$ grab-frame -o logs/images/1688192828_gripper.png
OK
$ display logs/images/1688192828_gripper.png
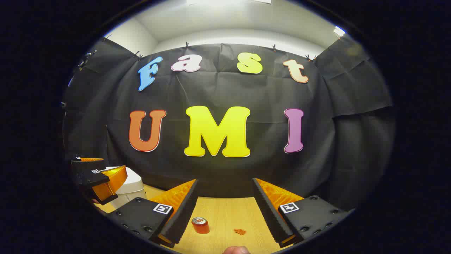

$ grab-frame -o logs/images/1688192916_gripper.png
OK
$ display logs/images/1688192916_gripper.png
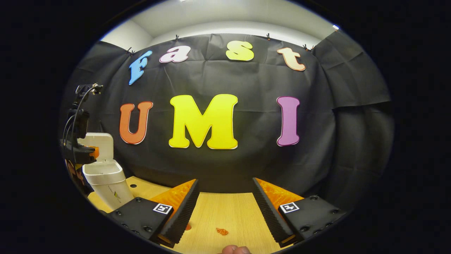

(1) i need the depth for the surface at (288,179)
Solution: 22.6 inches
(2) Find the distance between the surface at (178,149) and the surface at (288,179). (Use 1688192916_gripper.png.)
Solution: 26.8 inches
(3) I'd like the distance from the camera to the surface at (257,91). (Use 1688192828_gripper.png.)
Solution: 25.8 inches
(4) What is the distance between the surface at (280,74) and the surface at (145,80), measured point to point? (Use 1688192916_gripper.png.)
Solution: 35.6 inches
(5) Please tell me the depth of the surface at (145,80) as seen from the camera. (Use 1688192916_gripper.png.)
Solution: 21.5 inches
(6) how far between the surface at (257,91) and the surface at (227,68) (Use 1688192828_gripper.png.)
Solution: 11.4 inches
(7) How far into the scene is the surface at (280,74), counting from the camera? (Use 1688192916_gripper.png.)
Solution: 23.6 inches
